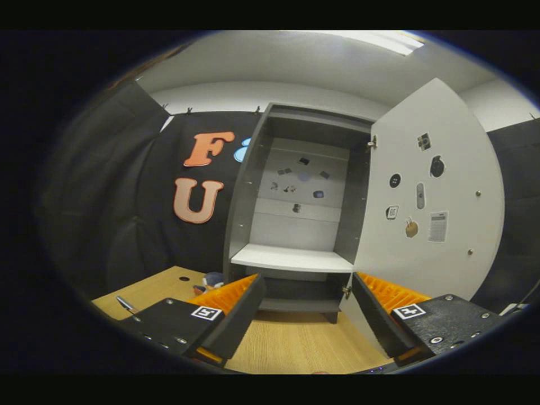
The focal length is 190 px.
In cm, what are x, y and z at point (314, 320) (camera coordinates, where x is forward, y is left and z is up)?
(56.9, -15.1, -54.7)

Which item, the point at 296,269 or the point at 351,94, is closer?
the point at 296,269

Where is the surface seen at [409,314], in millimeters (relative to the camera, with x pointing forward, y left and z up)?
(50, -63, -62)

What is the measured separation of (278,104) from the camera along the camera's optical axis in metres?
0.56

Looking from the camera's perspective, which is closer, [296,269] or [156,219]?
[296,269]

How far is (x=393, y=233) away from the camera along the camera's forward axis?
313 mm

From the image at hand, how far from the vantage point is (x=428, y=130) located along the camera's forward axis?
217 millimetres

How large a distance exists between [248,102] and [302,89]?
0.68 metres

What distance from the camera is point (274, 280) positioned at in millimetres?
793

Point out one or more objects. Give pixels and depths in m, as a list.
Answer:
- cabinet (295,259): 0.596 m

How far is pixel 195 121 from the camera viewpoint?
1.07 meters

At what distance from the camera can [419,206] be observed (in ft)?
0.79

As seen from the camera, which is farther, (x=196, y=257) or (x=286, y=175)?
(x=196, y=257)

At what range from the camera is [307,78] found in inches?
65.27

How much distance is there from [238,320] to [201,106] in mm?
2272

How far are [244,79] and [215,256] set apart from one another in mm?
2296

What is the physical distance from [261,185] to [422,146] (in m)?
0.66

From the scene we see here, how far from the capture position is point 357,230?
543 millimetres
